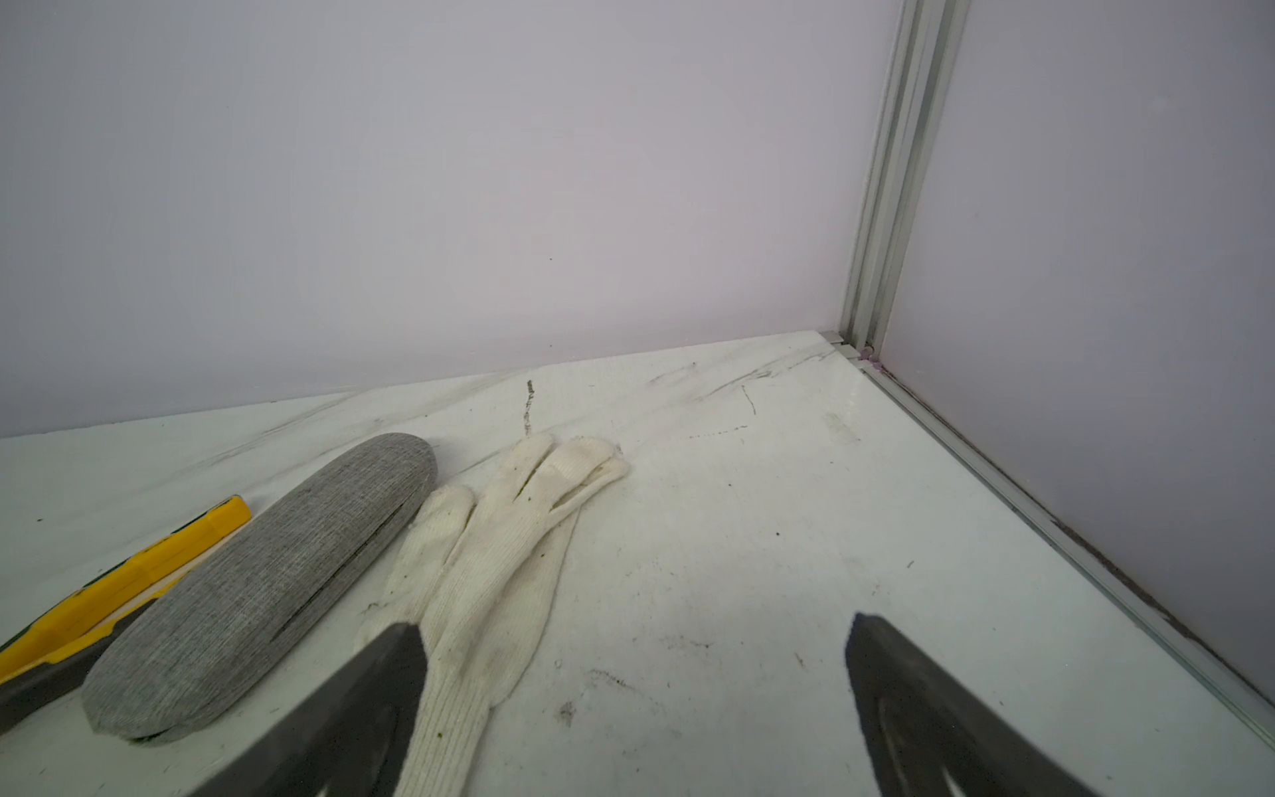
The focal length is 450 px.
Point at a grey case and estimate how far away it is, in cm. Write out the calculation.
Position in the image: (263, 586)
Edge pixels: (223, 543), (304, 636)
Size in the image = sqrt((304 - 223)^2 + (636 - 543)^2) = 123 px
Physical size: about 5.7 cm
Distance = focal length * physical size / size in the image = 450 * 5.7 / 123 = 20.9 cm
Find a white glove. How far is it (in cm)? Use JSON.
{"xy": [497, 552], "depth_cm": 22.1}
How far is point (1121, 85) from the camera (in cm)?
23.3
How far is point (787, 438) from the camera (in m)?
0.312
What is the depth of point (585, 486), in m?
0.270
